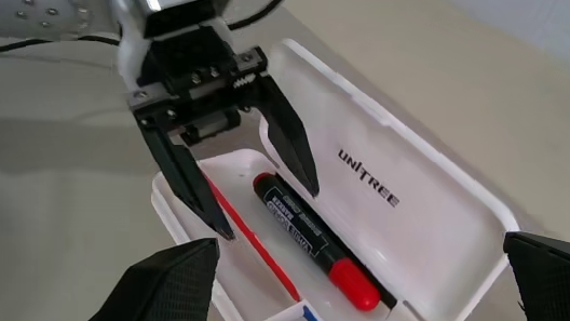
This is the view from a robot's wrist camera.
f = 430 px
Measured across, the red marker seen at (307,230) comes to seventeen millimetres.
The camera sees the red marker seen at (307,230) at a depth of two hundred seventy-nine millimetres.
